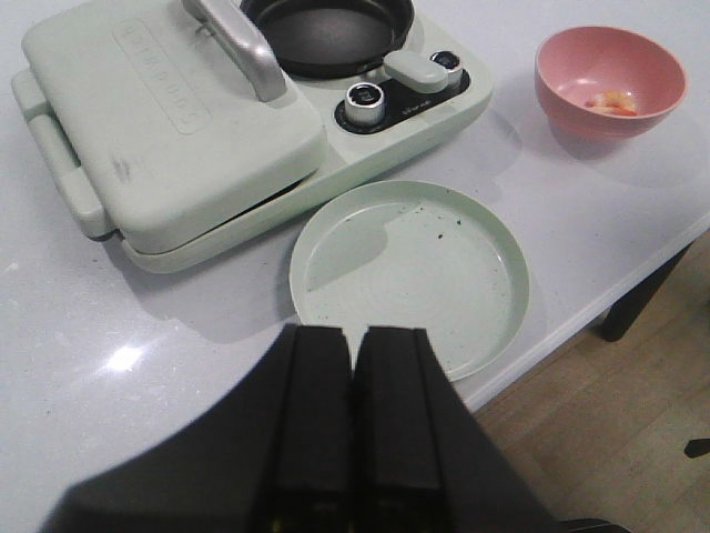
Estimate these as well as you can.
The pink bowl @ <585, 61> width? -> About 13.5 centimetres
